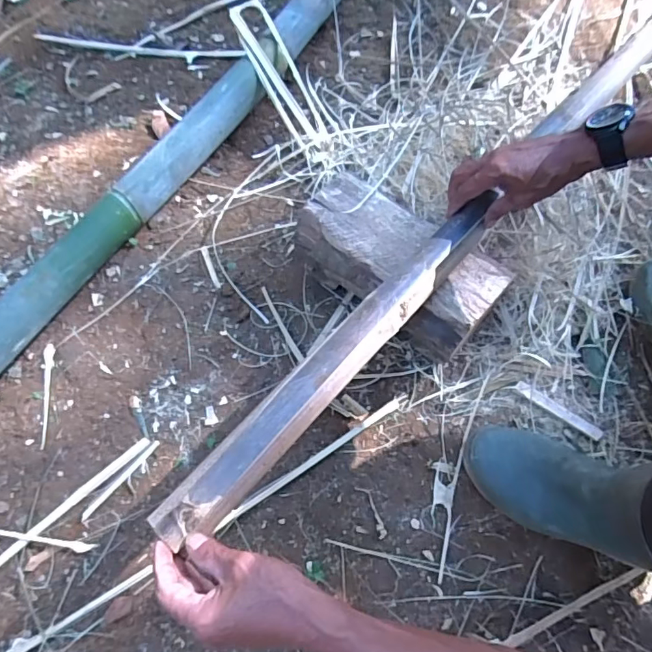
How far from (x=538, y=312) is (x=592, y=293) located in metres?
0.10

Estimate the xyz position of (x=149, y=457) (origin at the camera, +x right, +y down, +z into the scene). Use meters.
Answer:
(-0.241, 0.180, 0.677)

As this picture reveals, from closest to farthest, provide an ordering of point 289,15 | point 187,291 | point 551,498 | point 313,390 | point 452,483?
1. point 313,390
2. point 551,498
3. point 452,483
4. point 187,291
5. point 289,15

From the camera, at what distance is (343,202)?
0.65 metres

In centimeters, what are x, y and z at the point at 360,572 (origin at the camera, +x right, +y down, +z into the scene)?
(4.2, 29.6, 59.7)

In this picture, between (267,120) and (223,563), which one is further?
(267,120)

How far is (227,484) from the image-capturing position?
1.376 feet

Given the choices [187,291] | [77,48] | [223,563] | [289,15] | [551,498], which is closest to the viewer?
[223,563]

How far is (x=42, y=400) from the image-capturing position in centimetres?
71.7

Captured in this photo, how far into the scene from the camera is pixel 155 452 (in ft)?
2.23

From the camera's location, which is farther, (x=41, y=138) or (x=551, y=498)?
(x=41, y=138)

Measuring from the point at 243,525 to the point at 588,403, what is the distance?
1.558 feet

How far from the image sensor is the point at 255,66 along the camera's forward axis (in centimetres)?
84.2

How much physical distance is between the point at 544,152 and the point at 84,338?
0.66 m

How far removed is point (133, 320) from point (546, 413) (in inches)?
23.71

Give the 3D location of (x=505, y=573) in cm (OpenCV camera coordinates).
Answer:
(21.1, 29.1, 58.4)

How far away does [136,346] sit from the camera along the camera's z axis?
2.418 ft

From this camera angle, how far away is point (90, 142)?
899 mm

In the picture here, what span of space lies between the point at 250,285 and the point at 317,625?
515 millimetres

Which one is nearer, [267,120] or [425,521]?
[425,521]

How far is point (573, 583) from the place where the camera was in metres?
0.58

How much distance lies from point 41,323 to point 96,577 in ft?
1.16

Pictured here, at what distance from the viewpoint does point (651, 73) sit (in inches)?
34.12
